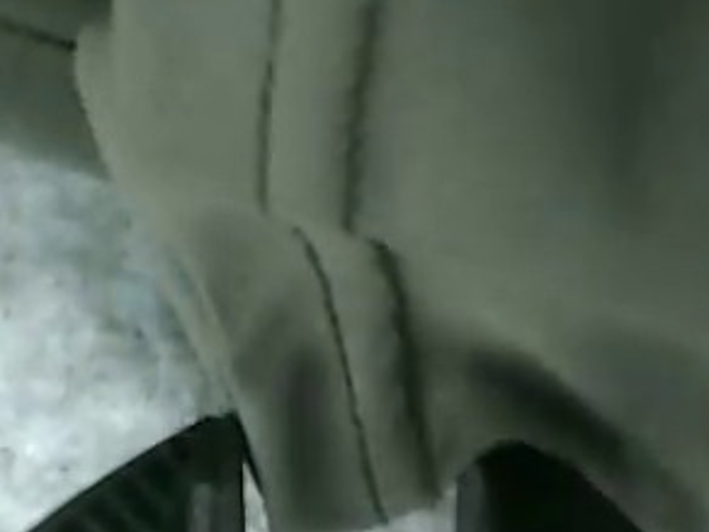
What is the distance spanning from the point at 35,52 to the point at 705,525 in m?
0.085

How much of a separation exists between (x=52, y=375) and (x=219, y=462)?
22 mm

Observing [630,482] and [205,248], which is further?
[630,482]

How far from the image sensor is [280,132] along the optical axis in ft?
0.270

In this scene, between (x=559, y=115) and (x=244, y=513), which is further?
(x=244, y=513)

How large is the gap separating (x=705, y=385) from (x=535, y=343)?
0.017 m

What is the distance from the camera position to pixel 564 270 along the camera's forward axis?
0.089 metres

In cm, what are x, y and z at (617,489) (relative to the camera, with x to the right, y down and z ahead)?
(2.9, 2.4, 12.1)

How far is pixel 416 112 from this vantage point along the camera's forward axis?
0.270ft

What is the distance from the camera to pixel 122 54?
8.1 cm

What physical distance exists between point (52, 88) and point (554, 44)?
42mm

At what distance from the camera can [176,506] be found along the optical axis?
110 millimetres

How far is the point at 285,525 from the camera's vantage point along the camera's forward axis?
4.61 inches

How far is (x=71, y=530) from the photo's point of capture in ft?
0.347

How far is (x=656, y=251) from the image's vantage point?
0.283 feet

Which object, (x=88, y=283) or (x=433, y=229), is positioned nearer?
(x=433, y=229)

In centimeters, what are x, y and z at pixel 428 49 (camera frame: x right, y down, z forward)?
(0.5, -1.6, 7.9)

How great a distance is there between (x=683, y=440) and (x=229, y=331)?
4.9cm

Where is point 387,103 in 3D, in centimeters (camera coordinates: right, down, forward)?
(0.2, -1.2, 8.2)

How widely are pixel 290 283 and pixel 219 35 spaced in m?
0.030

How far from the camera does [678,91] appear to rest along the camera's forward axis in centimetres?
8.2
